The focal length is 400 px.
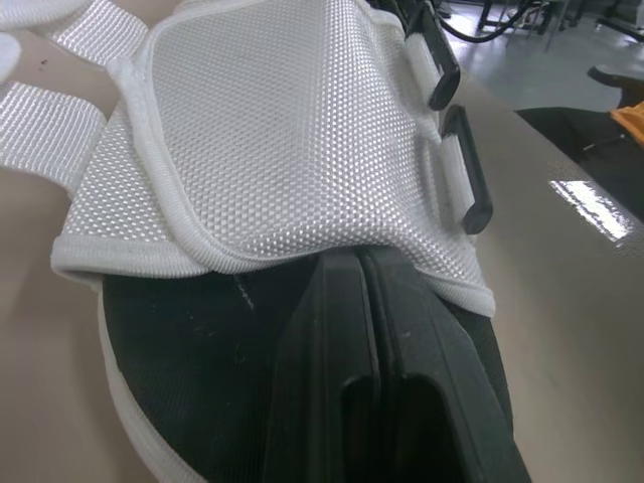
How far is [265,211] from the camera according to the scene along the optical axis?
0.286ft

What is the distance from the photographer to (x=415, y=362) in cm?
5.6

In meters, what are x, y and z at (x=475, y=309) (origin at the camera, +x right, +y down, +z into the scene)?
(0.037, 0.017, 0.097)

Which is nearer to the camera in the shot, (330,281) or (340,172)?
(330,281)

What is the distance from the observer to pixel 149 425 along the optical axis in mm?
79

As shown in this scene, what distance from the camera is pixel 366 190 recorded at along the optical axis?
90mm

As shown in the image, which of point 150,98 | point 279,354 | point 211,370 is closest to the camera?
point 279,354

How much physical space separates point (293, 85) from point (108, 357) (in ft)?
0.27

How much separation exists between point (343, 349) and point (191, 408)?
0.136ft

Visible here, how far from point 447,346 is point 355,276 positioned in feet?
0.06

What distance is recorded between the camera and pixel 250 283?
3.52 inches

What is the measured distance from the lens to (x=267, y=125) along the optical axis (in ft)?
0.33

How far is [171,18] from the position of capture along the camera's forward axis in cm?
13.0

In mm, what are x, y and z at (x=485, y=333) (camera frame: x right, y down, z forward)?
(39, 22, 95)

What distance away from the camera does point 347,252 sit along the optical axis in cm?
7.4

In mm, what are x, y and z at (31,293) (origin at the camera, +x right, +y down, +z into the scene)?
(-77, 14, 103)

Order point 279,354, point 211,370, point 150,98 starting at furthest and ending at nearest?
point 150,98 → point 211,370 → point 279,354

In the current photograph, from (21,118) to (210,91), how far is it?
62 mm

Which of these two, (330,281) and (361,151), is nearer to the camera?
(330,281)

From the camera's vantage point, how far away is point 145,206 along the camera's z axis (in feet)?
0.32

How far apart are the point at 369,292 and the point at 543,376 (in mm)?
70

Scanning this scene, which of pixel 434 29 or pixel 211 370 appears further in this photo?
pixel 434 29

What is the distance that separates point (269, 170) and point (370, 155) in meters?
0.03
